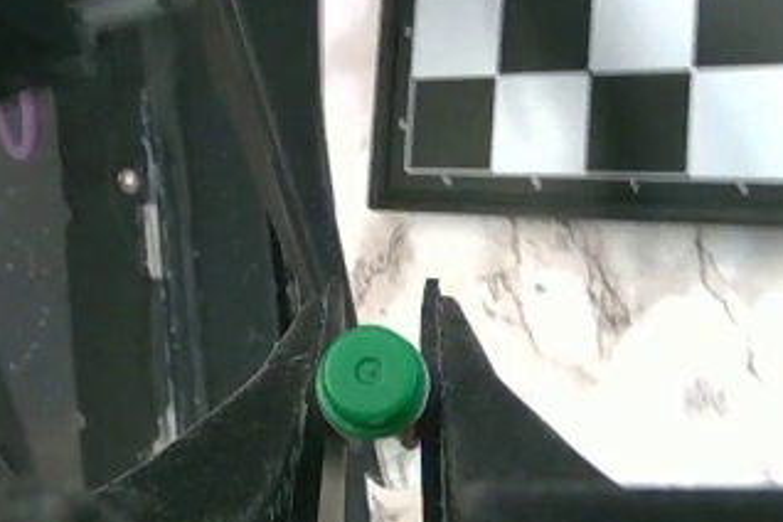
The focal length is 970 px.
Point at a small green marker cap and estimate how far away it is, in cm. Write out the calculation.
Location: (370, 382)
Edges: (371, 326), (371, 439)
Size in pixels = 439 - 326 = 113 px
Actual size: about 1.2 cm
Depth = focal length * actual size / size in pixels = 970 * 1.2 / 113 = 10.3 cm
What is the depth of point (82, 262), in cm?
47.5
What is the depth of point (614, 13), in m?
0.332
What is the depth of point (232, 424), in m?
0.098
